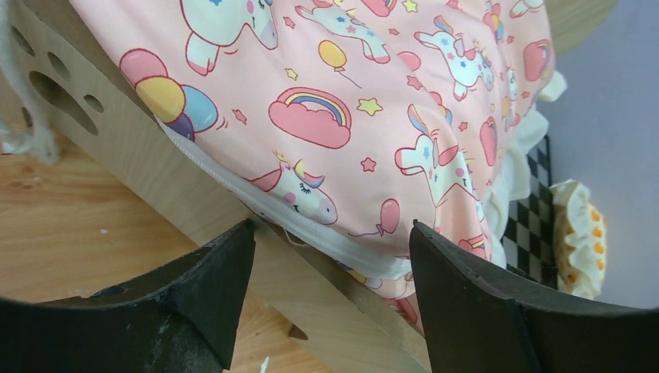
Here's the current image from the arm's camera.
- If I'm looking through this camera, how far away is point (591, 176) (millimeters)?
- ~594 mm
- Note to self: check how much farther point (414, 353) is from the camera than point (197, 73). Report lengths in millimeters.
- ~71 mm
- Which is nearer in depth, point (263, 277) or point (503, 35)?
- point (263, 277)
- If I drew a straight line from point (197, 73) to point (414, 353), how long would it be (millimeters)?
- ~166 mm
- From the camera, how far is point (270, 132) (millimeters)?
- ~123 mm
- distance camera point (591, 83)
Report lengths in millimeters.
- ~591 mm
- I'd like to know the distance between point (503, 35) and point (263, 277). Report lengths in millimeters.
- ~256 mm
